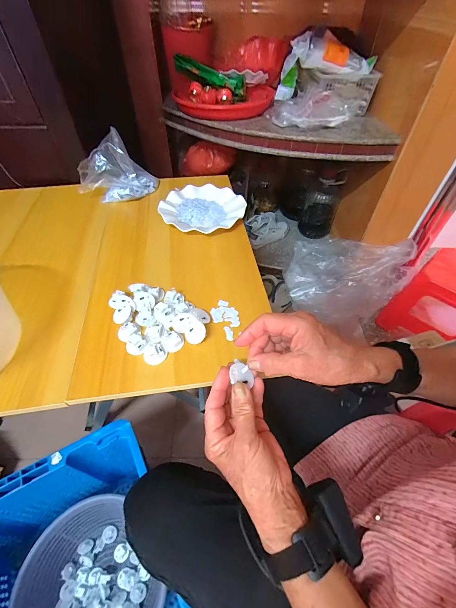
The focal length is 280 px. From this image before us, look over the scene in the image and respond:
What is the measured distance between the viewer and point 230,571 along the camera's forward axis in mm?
330

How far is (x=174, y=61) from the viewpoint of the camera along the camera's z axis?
1.01 meters

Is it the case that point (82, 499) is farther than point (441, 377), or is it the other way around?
point (82, 499)

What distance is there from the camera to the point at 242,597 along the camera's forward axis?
1.044 ft

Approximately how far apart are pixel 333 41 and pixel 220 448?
1.21 metres

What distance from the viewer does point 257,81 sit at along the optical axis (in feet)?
3.38

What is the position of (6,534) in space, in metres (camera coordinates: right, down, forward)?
(-0.477, 0.497, 0.599)

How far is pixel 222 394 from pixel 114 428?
1.185ft

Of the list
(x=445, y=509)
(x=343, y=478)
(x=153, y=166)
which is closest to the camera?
(x=445, y=509)

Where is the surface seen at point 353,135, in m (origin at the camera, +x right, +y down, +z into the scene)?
(0.389, -0.521, 0.859)

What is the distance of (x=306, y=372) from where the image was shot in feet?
0.92

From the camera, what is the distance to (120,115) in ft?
3.94

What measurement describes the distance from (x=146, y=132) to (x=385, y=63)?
93.7 centimetres

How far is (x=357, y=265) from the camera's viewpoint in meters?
1.08

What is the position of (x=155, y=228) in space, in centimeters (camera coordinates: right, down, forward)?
(-15.0, -15.6, 57.6)

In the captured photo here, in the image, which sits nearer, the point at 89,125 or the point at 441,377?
the point at 441,377

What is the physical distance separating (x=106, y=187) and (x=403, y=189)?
101.2cm

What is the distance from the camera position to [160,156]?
1344 mm

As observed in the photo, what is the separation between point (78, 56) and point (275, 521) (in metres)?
1.48

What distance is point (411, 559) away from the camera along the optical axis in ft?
0.80

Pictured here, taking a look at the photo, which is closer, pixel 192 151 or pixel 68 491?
pixel 68 491

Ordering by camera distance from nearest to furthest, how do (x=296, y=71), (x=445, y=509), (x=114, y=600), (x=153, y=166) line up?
(x=445, y=509) → (x=114, y=600) → (x=296, y=71) → (x=153, y=166)

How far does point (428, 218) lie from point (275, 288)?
2.012 feet
